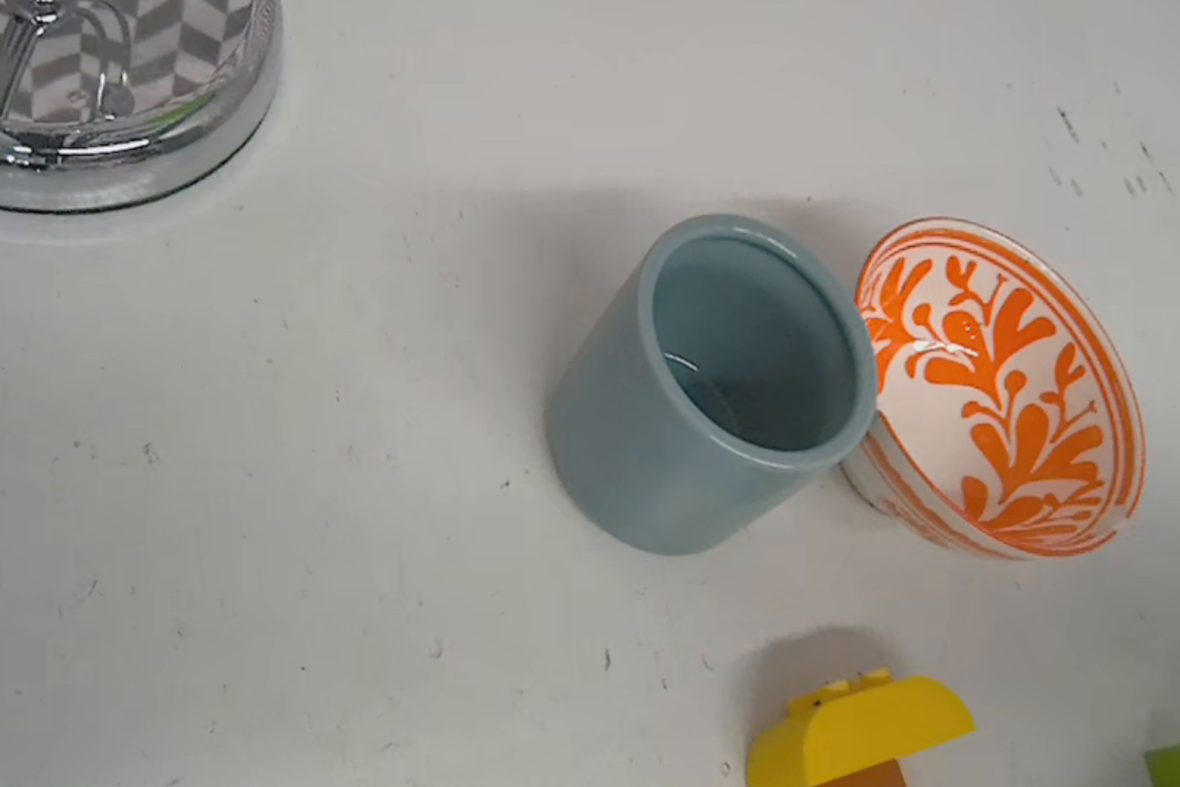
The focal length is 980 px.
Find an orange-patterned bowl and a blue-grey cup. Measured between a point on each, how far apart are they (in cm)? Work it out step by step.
Orange-patterned bowl: at (1004, 449), depth ≈ 36.5 cm
Blue-grey cup: at (670, 462), depth ≈ 27.1 cm
Gap across the image ≈ 13.6 cm
Depth gap = 36.5 − 27.1 = 9.4 cm
Total distance = √(gap across the image² + depth gap²) = √(13.6² + 9.4²) = 16.5 cm
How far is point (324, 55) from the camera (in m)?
0.355
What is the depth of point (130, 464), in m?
0.272
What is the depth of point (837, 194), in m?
0.423
